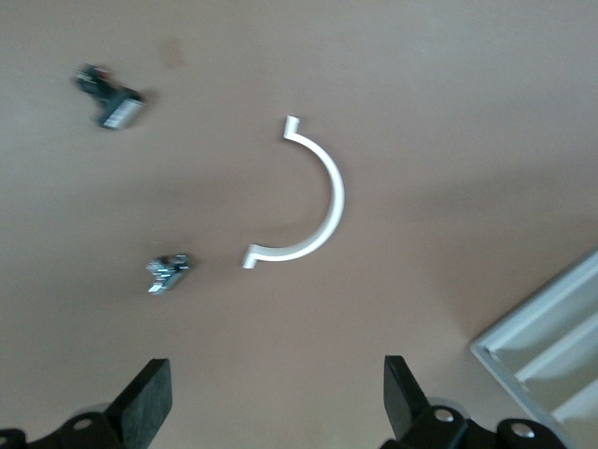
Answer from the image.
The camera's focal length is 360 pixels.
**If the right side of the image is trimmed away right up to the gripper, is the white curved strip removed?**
yes

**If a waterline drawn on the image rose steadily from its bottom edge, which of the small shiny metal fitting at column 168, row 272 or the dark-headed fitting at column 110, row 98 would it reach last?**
the dark-headed fitting

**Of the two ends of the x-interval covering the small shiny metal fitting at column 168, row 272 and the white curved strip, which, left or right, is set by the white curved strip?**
right

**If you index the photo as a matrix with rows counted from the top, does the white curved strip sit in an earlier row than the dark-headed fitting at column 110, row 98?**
no

